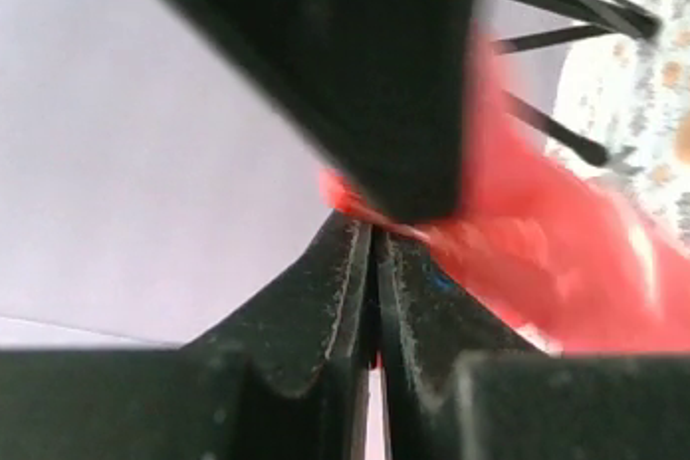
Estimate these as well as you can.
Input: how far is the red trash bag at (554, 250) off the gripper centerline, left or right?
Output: right: 0.039 m
